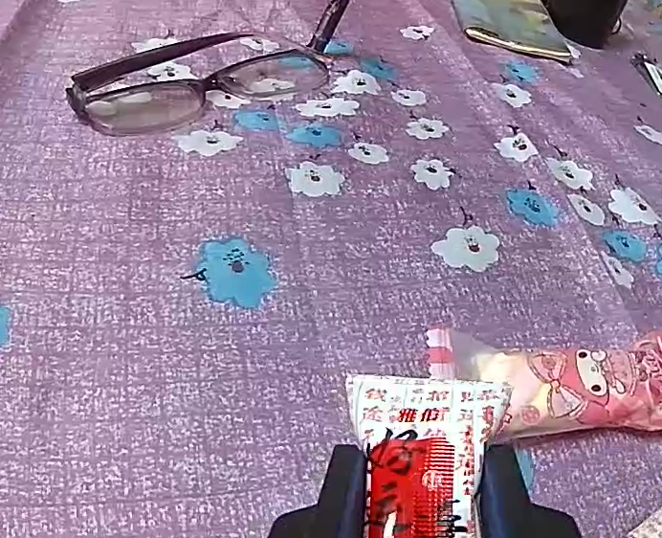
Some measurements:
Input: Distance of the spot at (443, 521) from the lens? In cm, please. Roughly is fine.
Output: 11 cm.
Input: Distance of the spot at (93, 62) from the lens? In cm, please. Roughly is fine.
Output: 26 cm.
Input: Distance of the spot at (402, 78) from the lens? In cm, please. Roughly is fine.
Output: 30 cm.
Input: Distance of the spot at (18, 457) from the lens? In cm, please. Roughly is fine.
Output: 14 cm.
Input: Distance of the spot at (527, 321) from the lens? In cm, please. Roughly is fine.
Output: 20 cm.
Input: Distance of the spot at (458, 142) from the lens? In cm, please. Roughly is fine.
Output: 26 cm.
